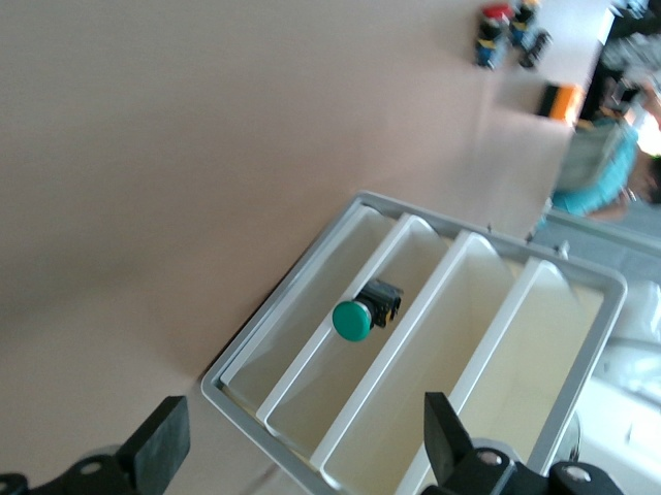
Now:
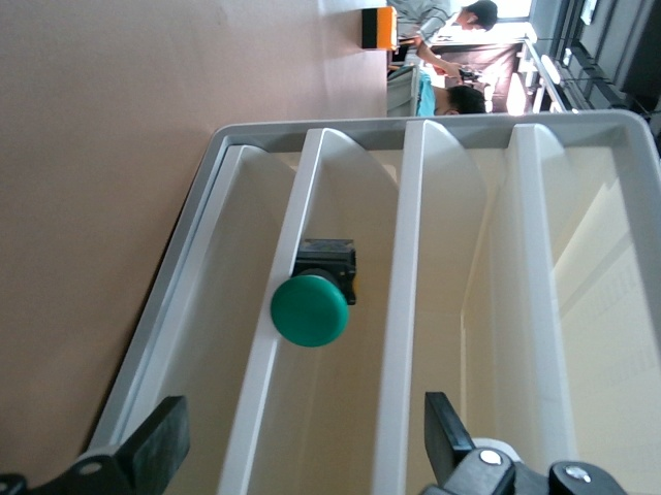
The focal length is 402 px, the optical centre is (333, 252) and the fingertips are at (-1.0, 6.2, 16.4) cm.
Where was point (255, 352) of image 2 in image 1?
[317, 331]
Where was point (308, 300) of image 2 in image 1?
[351, 314]
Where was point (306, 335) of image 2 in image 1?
[346, 333]
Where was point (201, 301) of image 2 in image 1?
[309, 291]
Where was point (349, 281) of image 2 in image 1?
[385, 314]
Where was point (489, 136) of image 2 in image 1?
[517, 255]
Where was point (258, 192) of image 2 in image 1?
[370, 236]
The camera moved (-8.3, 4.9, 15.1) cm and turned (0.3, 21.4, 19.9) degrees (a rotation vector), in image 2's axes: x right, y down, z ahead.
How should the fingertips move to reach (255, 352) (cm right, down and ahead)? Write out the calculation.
Same point in image 1: (317, 331)
Lens distortion: small
With the camera's turn undone = (317, 331) rotated by (-0.3, -21.4, -19.9) degrees = (192, 367)
Shift in x = 192 − 255 = -63 px
Pixels from centre = 192 − 333 = -141 px
Depth = (focal length × move right − pixels from centre × move ahead) / shift = (402 × (-8.3) − (-141) × 15.1) / (-63) = (-3336.6 − (-2129.1)) / (-63) = -1207.5 / (-63) = 19.2 cm
Right of the camera = (x − centre x) × depth / focal length = (255 − 333) × 19.2 / 402 = -3.7 cm
Down from the camera = (y − centre y) × depth / focal length = (352 − 252) × 19.2 / 402 = 4.8 cm
Offset = (right, down, depth) − fingertips = (-3.7, 4.8, 19.2) − (-1.0, 6.2, 16.4) = (-2.7, -1.4, 2.8) cm
Between the fingers? no
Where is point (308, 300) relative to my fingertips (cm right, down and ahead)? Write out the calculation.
Same point in image 1: (351, 314)
Lens distortion: small
With the camera's turn undone = (351, 314) rotated by (-0.3, -21.4, -19.9) degrees = (221, 336)
Shift in x = 221 − 308 = -87 px
Pixels from centre = 221 − 333 = -112 px
Depth = (focal length × move right − pixels from centre × move ahead) / shift = (402 × (-8.3) − (-112) × 15.1) / (-87) = (-3336.6 − (-1691.2)) / (-87) = -1645.4 / (-87) = 18.9 cm
Right of the camera = (x − centre x) × depth / focal length = (308 − 333) × 18.9 / 402 = -1.2 cm
Down from the camera = (y − centre y) × depth / focal length = (300 − 252) × 18.9 / 402 = 2.3 cm
Offset = (right, down, depth) − fingertips = (-1.2, 2.3, 18.9) − (-1.0, 6.2, 16.4) = (-0.2, -3.9, 2.5) cm
Between the fingers? no
